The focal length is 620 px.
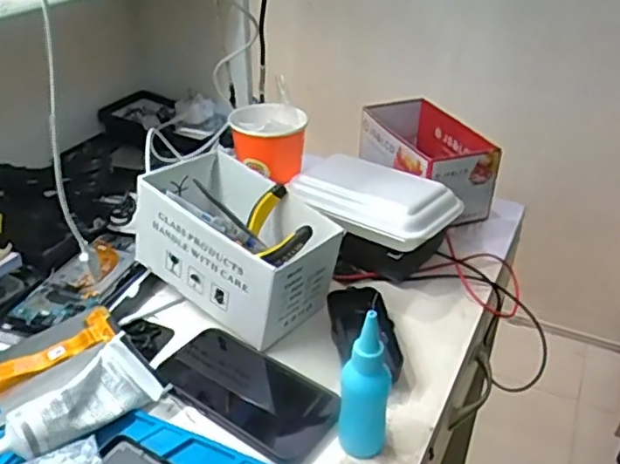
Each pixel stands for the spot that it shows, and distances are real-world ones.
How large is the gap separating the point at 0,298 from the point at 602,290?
4.395ft

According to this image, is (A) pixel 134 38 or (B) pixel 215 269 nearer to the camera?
(B) pixel 215 269

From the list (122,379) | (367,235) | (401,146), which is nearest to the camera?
(122,379)

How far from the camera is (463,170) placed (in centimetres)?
69.2

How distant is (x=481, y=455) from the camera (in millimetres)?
1429

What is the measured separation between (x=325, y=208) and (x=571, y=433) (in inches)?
42.49

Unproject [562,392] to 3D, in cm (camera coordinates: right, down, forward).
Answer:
(60.4, 38.3, 147.0)

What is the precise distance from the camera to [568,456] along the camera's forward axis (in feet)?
4.611

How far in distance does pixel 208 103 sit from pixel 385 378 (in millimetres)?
596

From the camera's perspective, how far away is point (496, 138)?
6.495 ft

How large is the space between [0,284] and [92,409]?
0.652 feet

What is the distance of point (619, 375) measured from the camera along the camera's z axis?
149.0cm

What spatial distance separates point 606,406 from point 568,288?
0.284 meters

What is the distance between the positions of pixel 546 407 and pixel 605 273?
13.40 inches

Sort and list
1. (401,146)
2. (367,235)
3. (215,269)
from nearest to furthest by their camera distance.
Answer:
1. (215,269)
2. (367,235)
3. (401,146)

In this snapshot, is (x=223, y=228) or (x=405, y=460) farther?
(x=223, y=228)

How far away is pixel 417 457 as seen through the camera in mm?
461

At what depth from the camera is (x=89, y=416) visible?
0.459m

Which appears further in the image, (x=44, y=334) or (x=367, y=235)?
(x=367, y=235)

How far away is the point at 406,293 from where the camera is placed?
0.620 meters

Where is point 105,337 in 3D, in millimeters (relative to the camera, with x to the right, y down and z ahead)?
(-173, 89, 519)

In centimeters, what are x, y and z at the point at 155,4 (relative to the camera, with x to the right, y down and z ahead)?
(-23.1, -34.2, 92.4)

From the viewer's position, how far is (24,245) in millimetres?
623
